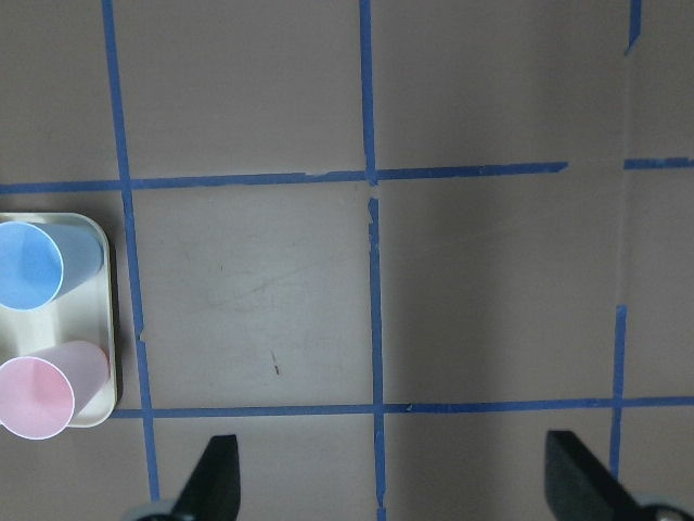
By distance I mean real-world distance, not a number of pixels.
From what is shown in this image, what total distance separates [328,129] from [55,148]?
0.875 ft

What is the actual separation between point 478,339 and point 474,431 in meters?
0.10

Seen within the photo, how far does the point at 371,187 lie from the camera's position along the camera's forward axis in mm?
484

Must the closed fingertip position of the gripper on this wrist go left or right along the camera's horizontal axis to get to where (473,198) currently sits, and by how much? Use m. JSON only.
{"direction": "right", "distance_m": 0.106}

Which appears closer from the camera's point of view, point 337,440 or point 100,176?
point 100,176

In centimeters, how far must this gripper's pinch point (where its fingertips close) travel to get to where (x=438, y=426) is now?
38.4

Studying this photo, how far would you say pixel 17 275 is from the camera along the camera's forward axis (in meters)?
0.45

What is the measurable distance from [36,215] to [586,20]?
553 mm

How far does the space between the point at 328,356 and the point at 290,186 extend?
17.5 centimetres

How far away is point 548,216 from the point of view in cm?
48.3

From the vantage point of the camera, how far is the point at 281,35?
46.6 cm

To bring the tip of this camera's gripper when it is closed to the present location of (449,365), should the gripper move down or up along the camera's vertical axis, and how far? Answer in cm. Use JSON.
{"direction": "down", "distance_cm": 4.6}

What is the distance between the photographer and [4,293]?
434 millimetres

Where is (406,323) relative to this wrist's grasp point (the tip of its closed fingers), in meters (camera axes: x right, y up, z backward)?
(0.044, -0.004, -0.344)

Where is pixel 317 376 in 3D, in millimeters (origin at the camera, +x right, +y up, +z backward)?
(-34, -116, -515)

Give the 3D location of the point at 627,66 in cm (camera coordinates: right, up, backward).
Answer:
(25.4, 17.9, -46.0)

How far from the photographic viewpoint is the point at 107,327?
50.9 cm

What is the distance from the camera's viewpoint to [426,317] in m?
0.50

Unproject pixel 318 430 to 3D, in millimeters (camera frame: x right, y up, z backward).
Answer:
(-33, -175, -524)

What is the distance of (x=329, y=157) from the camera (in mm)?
482

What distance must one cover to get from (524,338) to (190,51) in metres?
0.42

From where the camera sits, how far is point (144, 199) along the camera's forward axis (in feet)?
1.62

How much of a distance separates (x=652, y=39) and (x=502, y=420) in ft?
1.27

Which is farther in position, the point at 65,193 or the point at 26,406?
the point at 65,193
